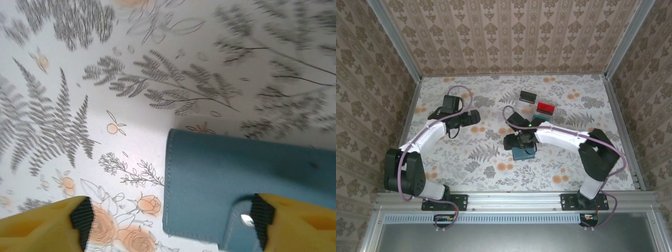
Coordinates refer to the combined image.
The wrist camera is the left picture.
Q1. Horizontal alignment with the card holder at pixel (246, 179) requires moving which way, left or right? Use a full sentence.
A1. The lateral correction needed for the card holder at pixel (246, 179) is to the right.

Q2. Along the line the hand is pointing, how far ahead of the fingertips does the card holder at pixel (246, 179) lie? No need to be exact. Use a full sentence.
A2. Only counting the approach direction, the card holder at pixel (246, 179) is forward of the fingertip plane by 2 cm.

